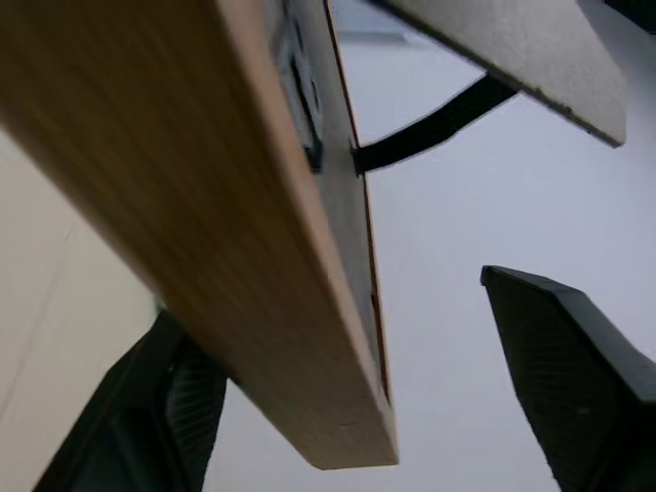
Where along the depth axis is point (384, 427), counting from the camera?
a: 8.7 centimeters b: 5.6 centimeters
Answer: a
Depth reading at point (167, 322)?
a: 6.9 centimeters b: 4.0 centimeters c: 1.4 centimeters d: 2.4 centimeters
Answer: a
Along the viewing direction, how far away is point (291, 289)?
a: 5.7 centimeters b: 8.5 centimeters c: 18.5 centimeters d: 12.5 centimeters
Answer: a
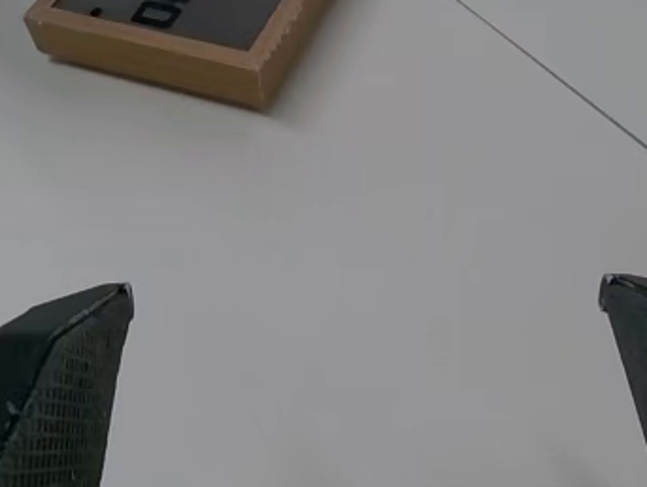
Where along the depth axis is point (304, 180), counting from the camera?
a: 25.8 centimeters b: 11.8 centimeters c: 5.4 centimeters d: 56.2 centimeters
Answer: a
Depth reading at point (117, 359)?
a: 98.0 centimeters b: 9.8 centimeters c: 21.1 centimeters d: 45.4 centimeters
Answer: b
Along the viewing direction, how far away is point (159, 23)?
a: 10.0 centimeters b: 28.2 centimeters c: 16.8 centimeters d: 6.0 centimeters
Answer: b
